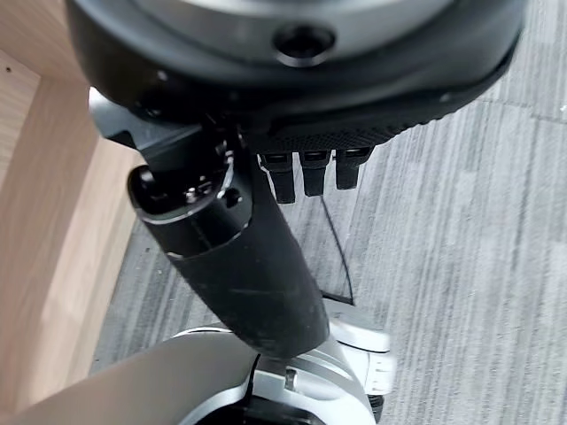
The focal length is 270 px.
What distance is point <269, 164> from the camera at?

Depth: 110 mm.

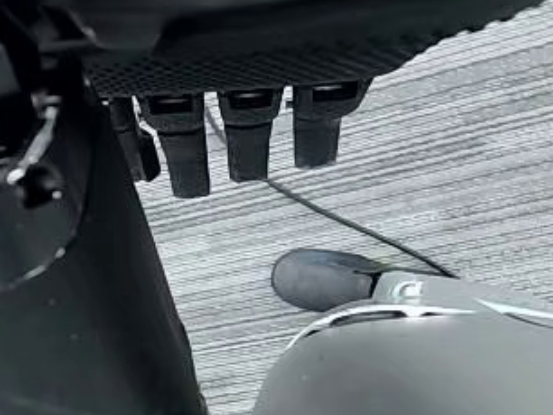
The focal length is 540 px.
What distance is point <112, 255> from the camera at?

Depth: 72 mm.

